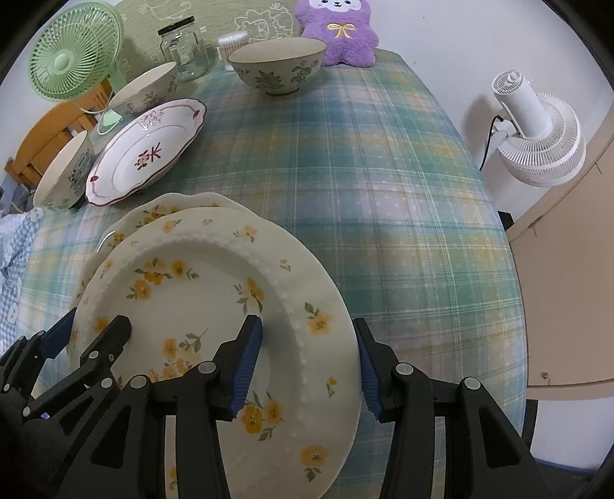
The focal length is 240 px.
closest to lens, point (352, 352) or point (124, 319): point (352, 352)
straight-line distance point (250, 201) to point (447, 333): 0.187 m
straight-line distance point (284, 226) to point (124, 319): 0.139 m
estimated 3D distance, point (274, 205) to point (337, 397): 0.149 m
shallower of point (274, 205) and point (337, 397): point (337, 397)
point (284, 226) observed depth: 0.180 m
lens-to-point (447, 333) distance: 0.144 m
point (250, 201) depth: 0.190 m
